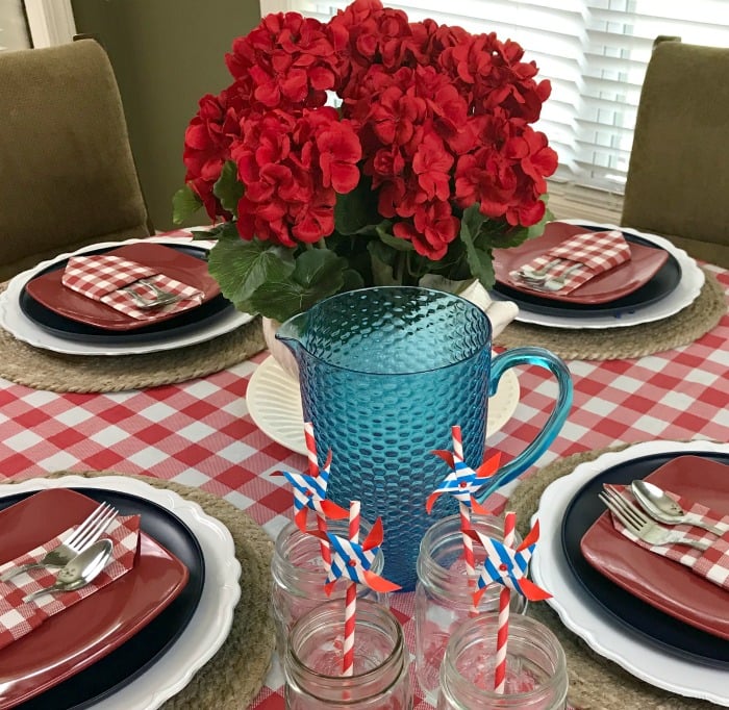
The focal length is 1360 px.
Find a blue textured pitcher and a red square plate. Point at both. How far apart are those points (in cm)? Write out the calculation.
Blue textured pitcher: at (405, 403), depth ≈ 109.9 cm
Red square plate: at (108, 314), depth ≈ 152.5 cm
Gap in the image plane ≈ 33.0 cm
Depth gap = 152.5 − 109.9 = 42.6 cm
Total distance = √(gap in the image plane² + depth gap²) = √(33.0² + 42.6²) = 53.9 cm
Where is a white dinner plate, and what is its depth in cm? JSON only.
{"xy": [290, 415], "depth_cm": 135.4}
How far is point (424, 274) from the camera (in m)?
1.29
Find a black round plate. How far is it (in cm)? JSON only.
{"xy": [131, 335], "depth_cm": 149.5}
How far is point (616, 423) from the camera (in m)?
1.37
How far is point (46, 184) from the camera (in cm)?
208.3
